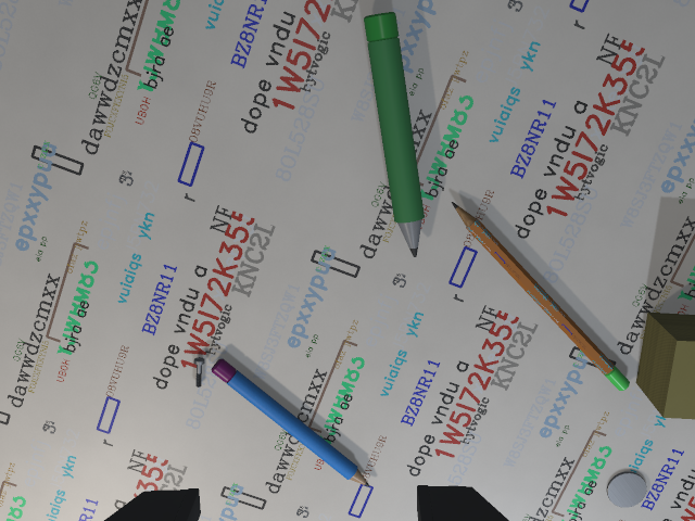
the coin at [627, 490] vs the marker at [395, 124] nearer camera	The marker
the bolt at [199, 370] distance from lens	0.426m
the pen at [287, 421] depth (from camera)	0.428m
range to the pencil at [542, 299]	0.406m
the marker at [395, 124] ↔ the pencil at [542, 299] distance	0.121m
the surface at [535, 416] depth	0.433m
